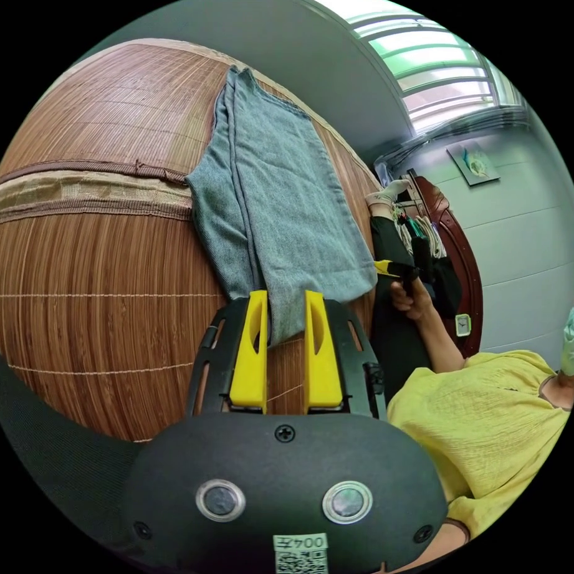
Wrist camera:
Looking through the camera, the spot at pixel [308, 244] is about 10.5 in away.
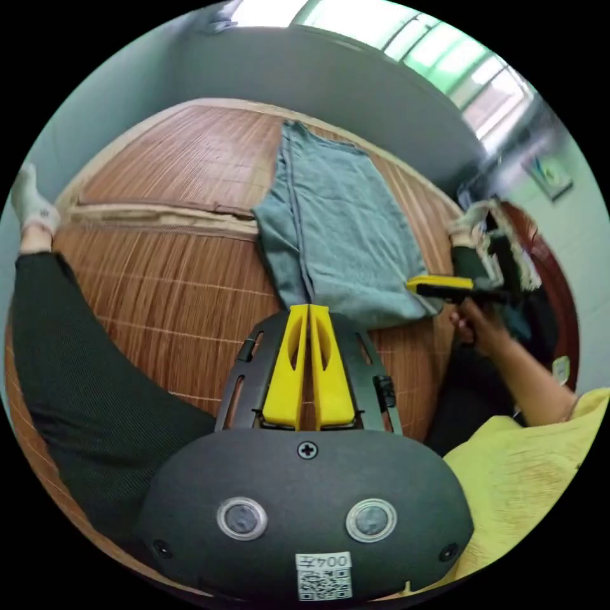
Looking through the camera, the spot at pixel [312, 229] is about 10.0 in away.
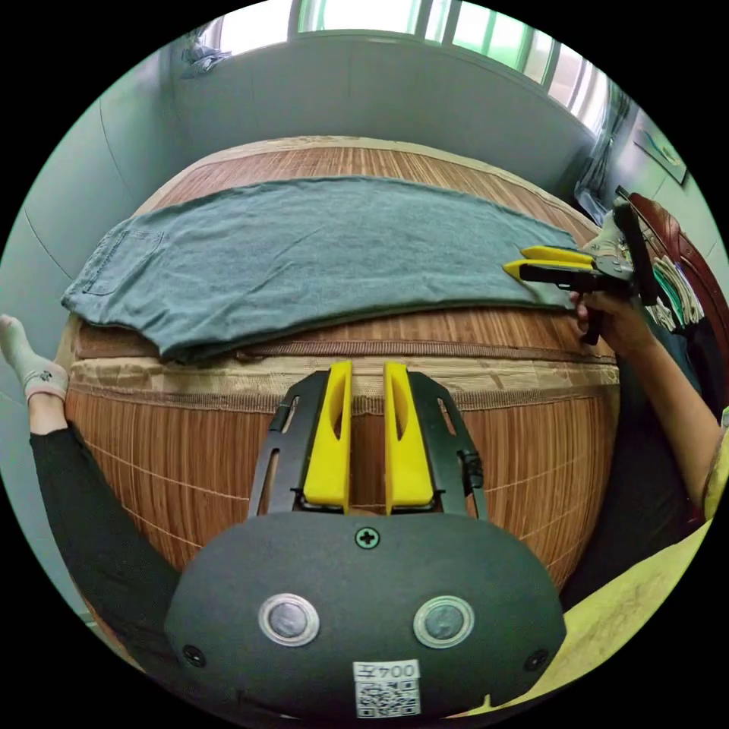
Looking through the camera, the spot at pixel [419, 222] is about 10.2 in away.
